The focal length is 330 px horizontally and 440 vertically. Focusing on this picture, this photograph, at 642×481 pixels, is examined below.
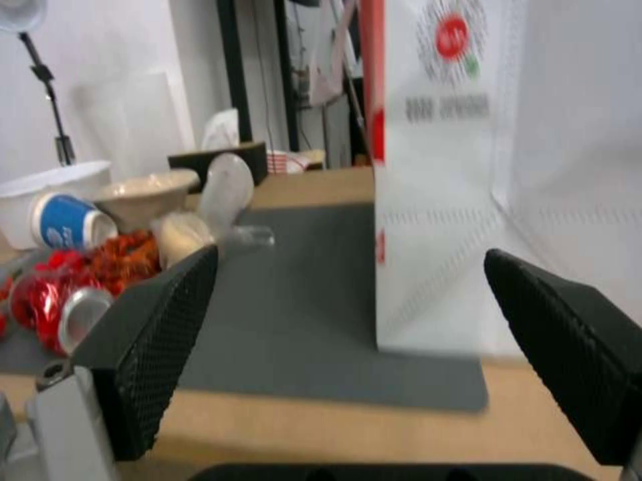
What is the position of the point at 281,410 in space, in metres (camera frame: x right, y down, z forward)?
(-0.031, 0.097, 0.248)

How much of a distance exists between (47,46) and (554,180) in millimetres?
1220

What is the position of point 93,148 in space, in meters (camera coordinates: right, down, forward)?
(-0.695, -0.217, 0.971)

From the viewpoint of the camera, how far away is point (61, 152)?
819 millimetres

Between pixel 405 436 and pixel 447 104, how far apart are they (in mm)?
167

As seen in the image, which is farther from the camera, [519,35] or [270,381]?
[270,381]

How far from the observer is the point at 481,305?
0.238m

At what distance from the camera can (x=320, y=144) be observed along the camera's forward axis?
6.196ft

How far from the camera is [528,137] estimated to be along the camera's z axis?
0.201 meters

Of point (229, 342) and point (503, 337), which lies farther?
point (229, 342)

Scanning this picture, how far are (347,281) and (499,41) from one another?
9.60 inches

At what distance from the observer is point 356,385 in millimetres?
258

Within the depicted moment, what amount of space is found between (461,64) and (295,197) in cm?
51.5

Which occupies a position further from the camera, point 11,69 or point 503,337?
point 11,69

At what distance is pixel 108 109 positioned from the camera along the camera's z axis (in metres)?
0.918

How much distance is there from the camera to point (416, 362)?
26.9cm

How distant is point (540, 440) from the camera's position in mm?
201

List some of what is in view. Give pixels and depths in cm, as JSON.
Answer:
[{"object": "round red logo", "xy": [452, 37], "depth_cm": 19.5}]
